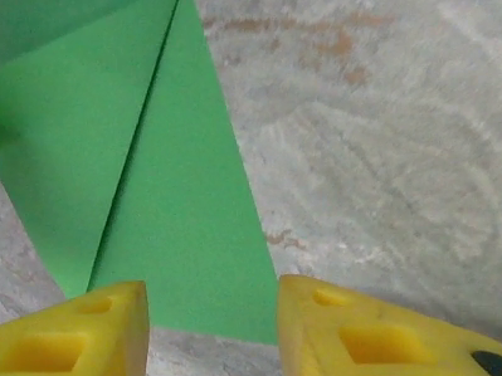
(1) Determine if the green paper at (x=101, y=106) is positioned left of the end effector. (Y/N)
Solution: Y
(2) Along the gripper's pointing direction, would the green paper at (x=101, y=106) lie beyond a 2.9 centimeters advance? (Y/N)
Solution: Y
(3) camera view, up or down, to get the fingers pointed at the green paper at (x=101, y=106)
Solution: up
